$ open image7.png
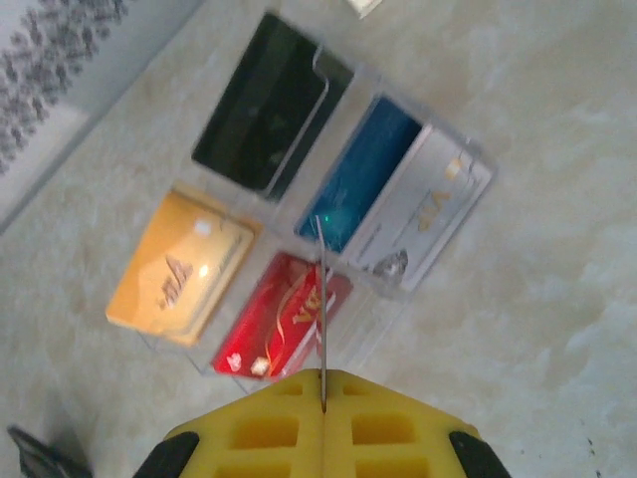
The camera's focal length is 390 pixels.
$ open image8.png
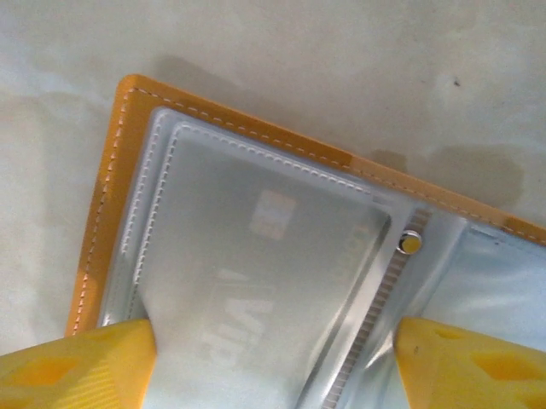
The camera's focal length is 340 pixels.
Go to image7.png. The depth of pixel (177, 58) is 42 cm.
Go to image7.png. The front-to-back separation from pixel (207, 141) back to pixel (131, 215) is 22 cm.
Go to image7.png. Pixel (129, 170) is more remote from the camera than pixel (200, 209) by 22 cm.
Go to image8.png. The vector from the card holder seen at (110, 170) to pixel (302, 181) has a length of 5 cm.
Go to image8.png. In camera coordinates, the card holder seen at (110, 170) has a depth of 9 cm.
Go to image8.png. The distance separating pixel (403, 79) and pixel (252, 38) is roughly 4 cm.
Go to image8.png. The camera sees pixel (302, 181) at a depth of 8 cm.
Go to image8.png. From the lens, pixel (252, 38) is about 8 cm away.
